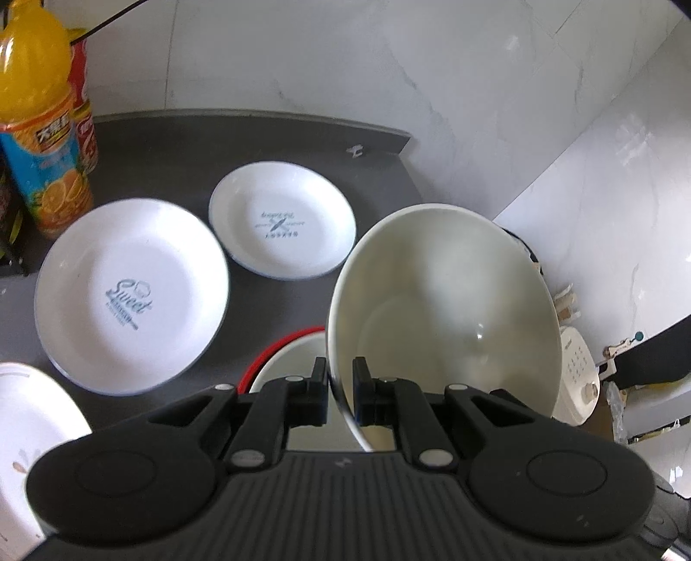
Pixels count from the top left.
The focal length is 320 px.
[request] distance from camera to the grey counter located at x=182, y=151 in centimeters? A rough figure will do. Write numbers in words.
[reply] thirty-eight centimetres
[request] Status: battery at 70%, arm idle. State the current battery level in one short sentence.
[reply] The battery level is 70%.
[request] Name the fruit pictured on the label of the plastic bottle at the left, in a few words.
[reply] Oranges
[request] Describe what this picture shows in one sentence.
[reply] A black gripper is at a pale bowl above a dark grey counter with several white plates, with an orange drink bottle at the left and marbled tiles behind.
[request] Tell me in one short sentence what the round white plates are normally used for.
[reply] They are normally used for serving or holding food.
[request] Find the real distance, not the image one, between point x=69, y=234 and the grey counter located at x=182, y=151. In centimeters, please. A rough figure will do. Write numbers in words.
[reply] twenty centimetres
